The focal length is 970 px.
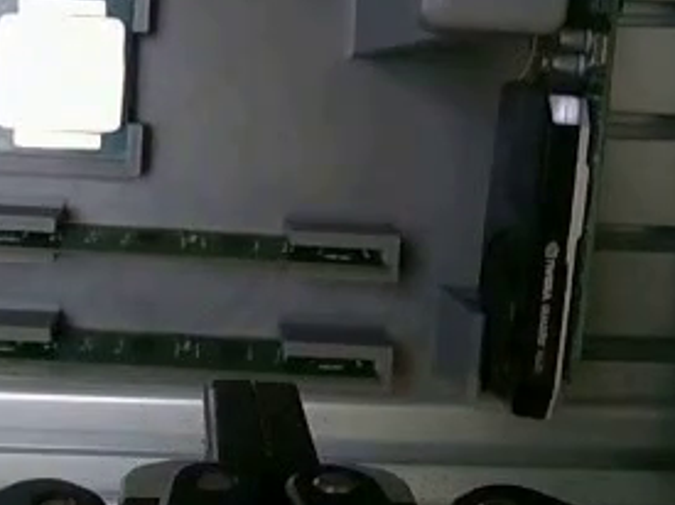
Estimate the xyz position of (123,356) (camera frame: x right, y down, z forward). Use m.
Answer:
(-0.073, 0.036, 0.331)

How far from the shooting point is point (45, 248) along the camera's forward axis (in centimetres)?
29.9

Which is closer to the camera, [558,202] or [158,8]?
[558,202]

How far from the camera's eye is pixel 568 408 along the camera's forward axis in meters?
0.365

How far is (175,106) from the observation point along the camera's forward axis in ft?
1.051

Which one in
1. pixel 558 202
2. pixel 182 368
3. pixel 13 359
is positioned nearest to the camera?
pixel 558 202

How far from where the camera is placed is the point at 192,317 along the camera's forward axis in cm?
33.3

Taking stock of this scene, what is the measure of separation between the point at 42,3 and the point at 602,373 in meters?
0.232

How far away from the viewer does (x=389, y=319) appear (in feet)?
1.122

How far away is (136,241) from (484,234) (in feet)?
0.372

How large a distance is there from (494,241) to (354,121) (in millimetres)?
62

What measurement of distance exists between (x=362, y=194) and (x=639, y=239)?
0.100m

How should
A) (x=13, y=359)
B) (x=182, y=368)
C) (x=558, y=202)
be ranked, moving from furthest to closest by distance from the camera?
1. (x=182, y=368)
2. (x=13, y=359)
3. (x=558, y=202)

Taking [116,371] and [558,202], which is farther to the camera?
[116,371]

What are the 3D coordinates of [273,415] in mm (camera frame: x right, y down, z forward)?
(-10, 23, 144)

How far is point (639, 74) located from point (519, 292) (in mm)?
112

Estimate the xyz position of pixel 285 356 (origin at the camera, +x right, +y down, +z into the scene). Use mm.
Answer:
(-18, 34, 327)

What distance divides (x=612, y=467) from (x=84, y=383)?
0.617 feet

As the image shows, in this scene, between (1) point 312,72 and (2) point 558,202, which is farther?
(1) point 312,72

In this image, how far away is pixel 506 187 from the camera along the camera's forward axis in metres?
0.296

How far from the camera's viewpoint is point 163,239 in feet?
1.062

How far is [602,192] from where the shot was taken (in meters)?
0.354

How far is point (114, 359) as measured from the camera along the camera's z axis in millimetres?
332
